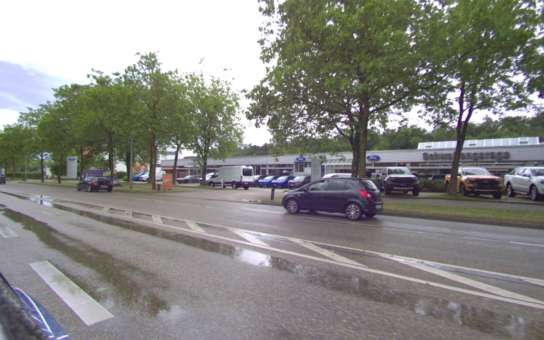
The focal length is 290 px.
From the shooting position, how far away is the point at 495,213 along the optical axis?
35.6 feet

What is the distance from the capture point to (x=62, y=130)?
111ft

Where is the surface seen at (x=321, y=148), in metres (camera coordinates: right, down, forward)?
(3.00, -1.24, 17.60)

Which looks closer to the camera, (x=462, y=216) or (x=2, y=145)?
(x=462, y=216)

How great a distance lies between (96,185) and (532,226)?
26.9 m

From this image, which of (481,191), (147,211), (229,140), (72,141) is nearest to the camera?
(147,211)

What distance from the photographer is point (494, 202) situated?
47.5 feet

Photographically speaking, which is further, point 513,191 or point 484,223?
point 513,191

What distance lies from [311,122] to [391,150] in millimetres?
15377

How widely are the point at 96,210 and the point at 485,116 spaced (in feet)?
63.6

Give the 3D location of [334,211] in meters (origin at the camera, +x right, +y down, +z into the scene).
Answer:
(2.22, 1.43, 10.30)

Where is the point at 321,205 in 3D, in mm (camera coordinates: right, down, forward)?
(1804, 1266, 10610)

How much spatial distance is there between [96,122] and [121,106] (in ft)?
17.4

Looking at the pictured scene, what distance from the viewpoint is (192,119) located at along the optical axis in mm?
27474

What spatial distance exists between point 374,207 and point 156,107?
2312 centimetres

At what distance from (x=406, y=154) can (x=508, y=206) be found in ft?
63.5

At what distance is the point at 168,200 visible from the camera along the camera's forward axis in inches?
683

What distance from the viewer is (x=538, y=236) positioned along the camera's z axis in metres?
7.31

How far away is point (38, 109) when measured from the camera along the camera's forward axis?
49132 millimetres

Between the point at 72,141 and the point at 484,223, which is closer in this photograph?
the point at 484,223

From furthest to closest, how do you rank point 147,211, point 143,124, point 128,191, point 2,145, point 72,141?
1. point 2,145
2. point 72,141
3. point 128,191
4. point 143,124
5. point 147,211

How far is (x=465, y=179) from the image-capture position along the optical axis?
17.0 metres

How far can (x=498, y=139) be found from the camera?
114 feet
